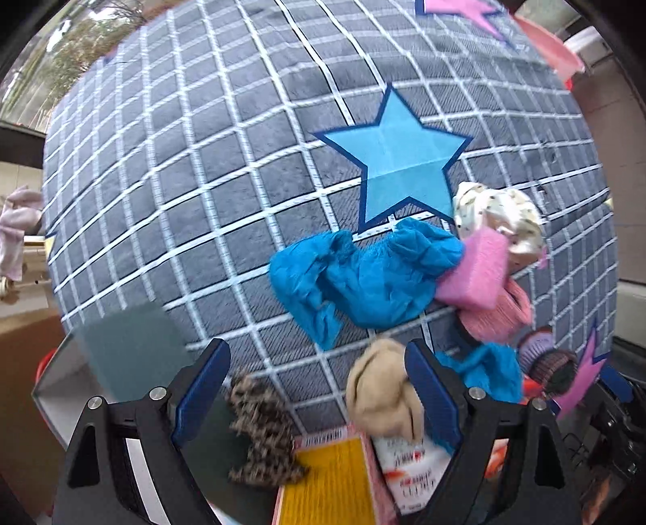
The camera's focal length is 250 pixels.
Estimate, in the real 3D scene, the distance from the spot at pixel (208, 282) to the cream dotted cloth at (501, 218). A rough figure will do. Write numbers in words. twenty-three centimetres
At what distance from the camera does the cream dotted cloth at (501, 218) appear? A rough figure will do. Write numbers in words. fourteen centimetres
Does the camera see the beige sock at (384, 387) from a shorter distance than the spot at pixel (385, 169)? yes
Tell me if the grey checked cloth at (201, 194) is farther away than the yellow packet at (327, 485). yes
What distance is the pink sponge at (477, 270) from the camera at? A rough figure will do. Write numbers in words. fourteen centimetres
what depth is the spot at pixel (512, 297) at
A rough figure will do. Write numbers in words. fourteen centimetres
